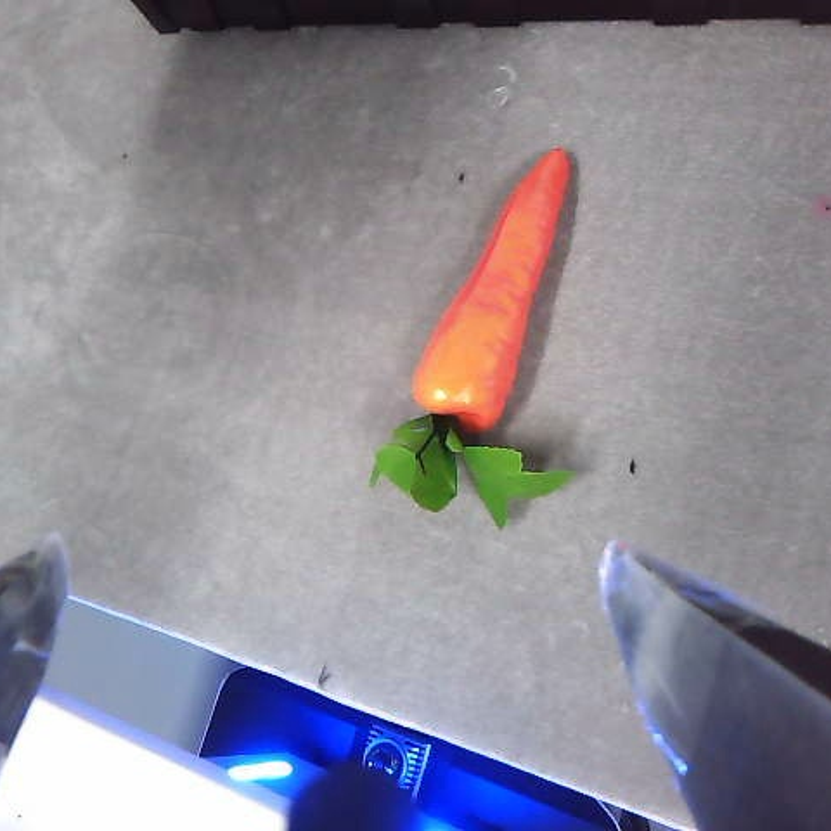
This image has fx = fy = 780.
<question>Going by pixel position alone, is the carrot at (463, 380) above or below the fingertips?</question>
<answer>above</answer>
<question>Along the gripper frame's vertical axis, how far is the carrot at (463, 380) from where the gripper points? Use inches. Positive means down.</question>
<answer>1.2</answer>
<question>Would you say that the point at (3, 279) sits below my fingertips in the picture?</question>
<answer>no</answer>
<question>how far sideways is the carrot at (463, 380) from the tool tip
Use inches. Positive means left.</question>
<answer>-2.0</answer>
